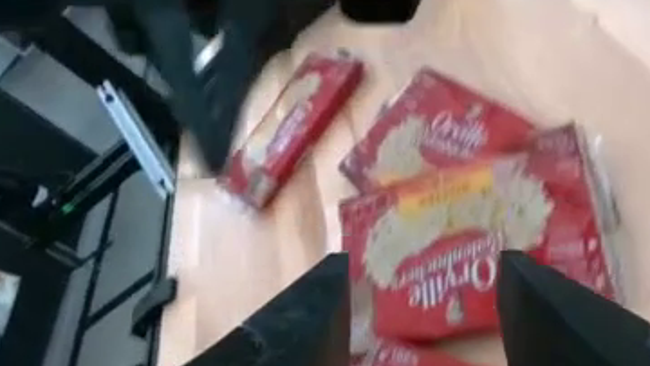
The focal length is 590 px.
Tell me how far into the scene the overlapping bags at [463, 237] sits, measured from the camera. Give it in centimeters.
31
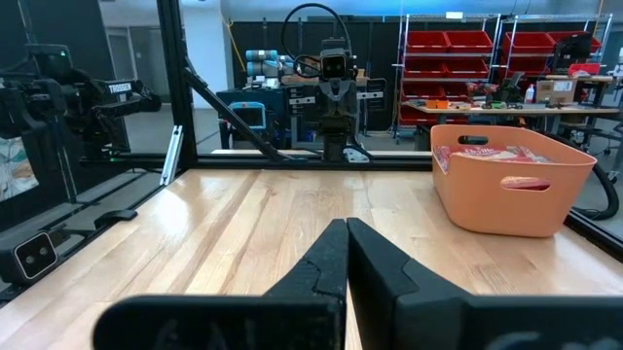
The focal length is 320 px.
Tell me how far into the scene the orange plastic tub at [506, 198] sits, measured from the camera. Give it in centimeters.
43
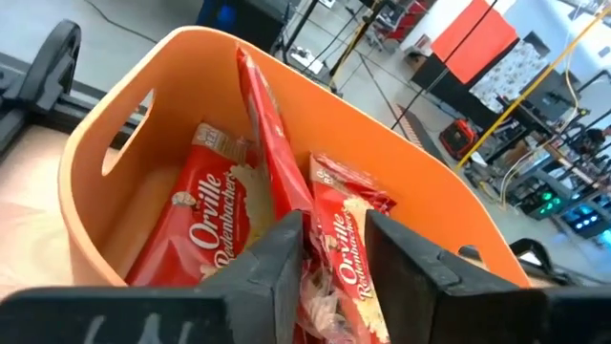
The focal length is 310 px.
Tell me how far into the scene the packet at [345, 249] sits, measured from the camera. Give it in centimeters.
22
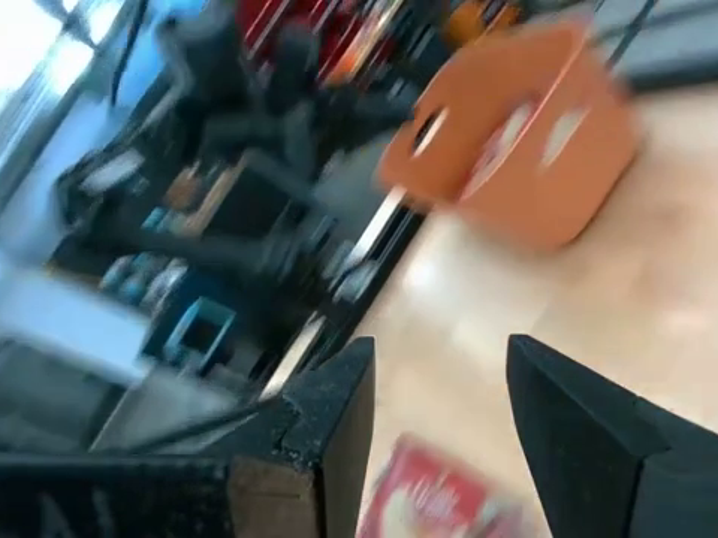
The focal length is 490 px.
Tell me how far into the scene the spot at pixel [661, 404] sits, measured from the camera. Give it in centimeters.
29
